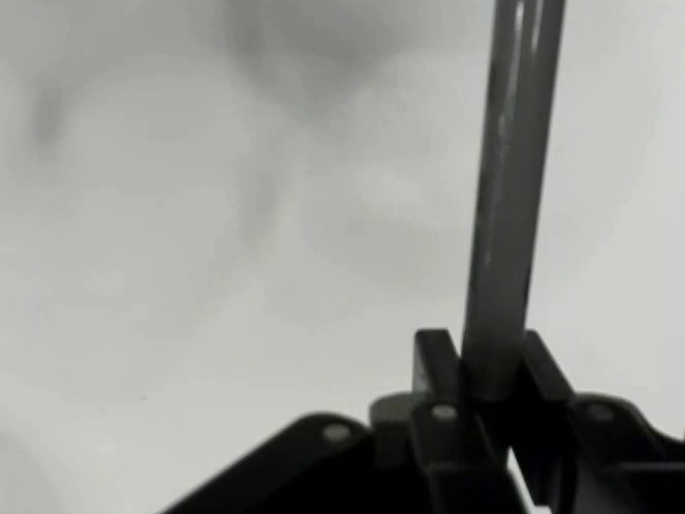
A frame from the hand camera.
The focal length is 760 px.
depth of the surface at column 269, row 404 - 14.7 in
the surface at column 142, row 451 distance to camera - 15.0 in
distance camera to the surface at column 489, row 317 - 5.7 in
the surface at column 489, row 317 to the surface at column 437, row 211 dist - 7.7 in
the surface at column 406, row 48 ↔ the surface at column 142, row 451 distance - 9.2 in
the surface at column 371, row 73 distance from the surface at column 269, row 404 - 6.6 in
